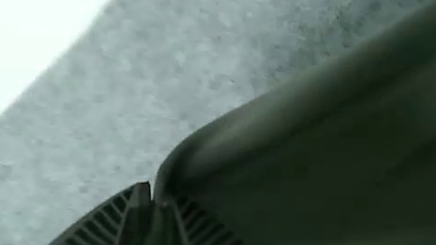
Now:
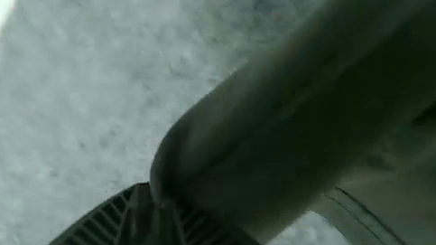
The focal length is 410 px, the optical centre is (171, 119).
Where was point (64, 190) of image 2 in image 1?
[91, 206]
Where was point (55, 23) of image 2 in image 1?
[122, 51]
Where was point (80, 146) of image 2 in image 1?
[116, 168]
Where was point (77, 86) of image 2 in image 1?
[127, 112]
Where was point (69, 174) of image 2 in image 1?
[99, 193]
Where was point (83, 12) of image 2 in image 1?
[150, 47]
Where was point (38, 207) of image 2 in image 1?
[61, 217]
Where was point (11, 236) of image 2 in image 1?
[28, 240]
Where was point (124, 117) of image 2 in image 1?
[164, 150]
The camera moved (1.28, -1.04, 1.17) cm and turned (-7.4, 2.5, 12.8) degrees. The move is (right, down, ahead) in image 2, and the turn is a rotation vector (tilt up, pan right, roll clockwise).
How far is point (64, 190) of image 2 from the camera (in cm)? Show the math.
In image 1: (91, 206)
Lens distortion: small
Corrected for the turn = (91, 206) rotated by (7.4, -2.5, -12.8) degrees = (90, 170)
Shift in x = 90 - 64 = 26 px
Pixels from centre = 90 - 171 = -81 px
Depth = (focal length * move right - pixels from centre * move ahead) / shift = (410 * 1.28 - (-81) * 1.17) / 26 = (524.8 - (-94.77)) / 26 = 619.57 / 26 = 23.8 cm
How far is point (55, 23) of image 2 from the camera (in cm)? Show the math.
In image 1: (122, 51)
Lens distortion: small
Corrected for the turn = (122, 51) rotated by (7.4, -2.5, -12.8) degrees = (82, 10)
Shift in x = 82 - 55 = 27 px
Pixels from centre = 82 - 171 = -89 px
Depth = (focal length * move right - pixels from centre * move ahead) / shift = (410 * 1.28 - (-89) * 1.17) / 27 = (524.8 - (-104.13)) / 27 = 628.93 / 27 = 23.3 cm
